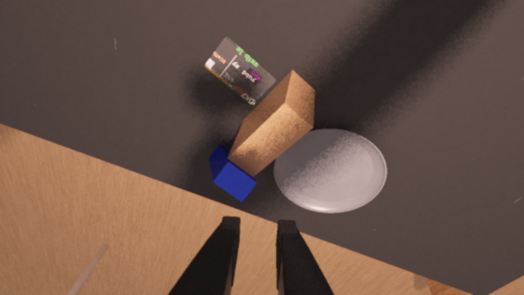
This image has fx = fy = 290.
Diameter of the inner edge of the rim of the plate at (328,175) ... 168 millimetres
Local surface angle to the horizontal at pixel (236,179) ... 34°
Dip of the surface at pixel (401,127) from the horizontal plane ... 0°
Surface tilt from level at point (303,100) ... 90°
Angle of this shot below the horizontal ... 53°
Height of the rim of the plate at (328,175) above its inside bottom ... 10 millimetres
